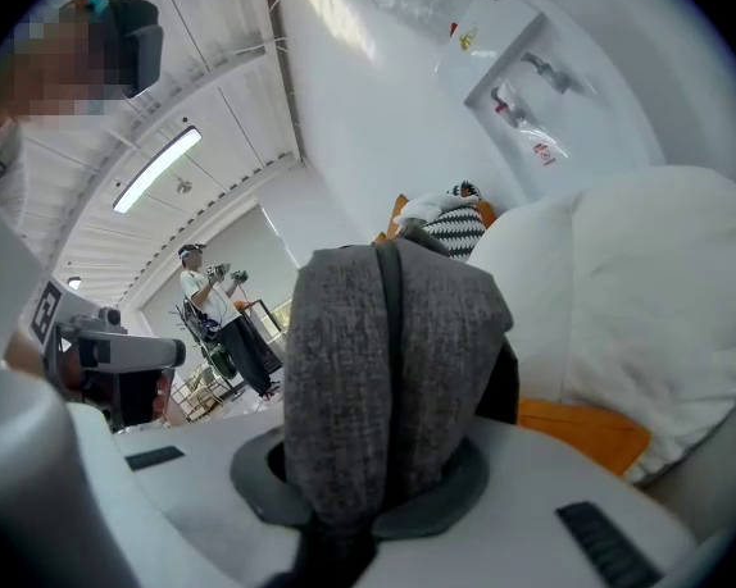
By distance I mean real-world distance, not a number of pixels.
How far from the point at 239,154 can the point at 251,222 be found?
3.656 ft

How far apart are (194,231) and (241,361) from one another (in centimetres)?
255.5

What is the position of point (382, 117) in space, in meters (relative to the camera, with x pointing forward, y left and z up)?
(0.877, -0.084, 1.004)

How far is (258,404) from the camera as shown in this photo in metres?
1.680

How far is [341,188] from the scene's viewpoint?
7.508 feet

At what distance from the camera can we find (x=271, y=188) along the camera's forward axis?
275.9 centimetres

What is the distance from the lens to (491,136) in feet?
0.924

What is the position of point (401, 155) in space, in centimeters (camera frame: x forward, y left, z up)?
(98.5, -19.8, 80.7)

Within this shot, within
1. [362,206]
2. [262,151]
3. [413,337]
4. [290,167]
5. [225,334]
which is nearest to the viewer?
[413,337]

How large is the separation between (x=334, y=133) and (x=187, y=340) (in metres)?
3.794

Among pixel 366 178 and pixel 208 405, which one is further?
pixel 208 405

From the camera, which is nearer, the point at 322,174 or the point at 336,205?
the point at 322,174

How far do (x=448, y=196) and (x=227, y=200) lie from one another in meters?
3.397

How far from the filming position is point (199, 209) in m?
2.393

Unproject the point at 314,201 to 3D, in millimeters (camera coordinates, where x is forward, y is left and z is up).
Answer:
(2845, 839, 1461)

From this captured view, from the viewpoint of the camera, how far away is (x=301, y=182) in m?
2.810

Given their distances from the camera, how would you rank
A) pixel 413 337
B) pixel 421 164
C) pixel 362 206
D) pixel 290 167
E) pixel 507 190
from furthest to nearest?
pixel 290 167 > pixel 362 206 > pixel 421 164 > pixel 507 190 > pixel 413 337

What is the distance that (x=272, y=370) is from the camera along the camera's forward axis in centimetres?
255.4

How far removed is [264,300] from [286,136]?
255.6 centimetres

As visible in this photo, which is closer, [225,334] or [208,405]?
[225,334]

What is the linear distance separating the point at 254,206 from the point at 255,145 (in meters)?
1.043

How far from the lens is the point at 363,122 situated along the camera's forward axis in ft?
3.432

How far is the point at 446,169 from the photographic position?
2.575 feet
